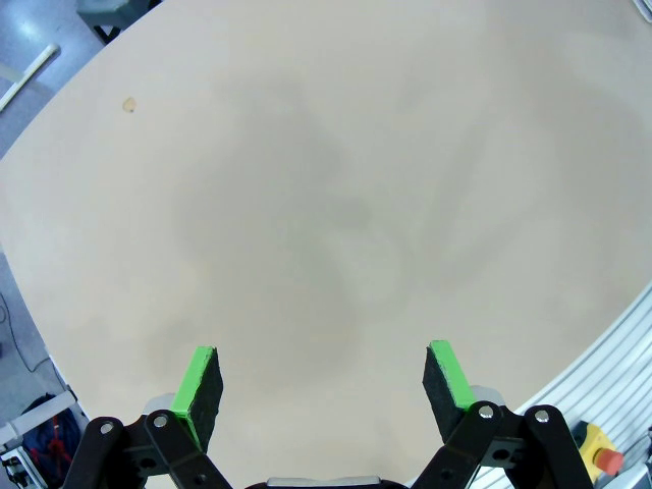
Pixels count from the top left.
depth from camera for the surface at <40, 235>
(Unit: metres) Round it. Close to 0.34 metres.
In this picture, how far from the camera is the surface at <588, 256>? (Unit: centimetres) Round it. 32 centimetres, roughly.
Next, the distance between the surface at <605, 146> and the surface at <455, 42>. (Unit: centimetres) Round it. Around 20 centimetres, point to point.
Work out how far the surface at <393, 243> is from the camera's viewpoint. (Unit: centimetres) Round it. Somewhere near 33 centimetres.
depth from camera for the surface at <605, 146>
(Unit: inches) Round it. Approximately 12 inches.
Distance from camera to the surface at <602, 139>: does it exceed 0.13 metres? Yes
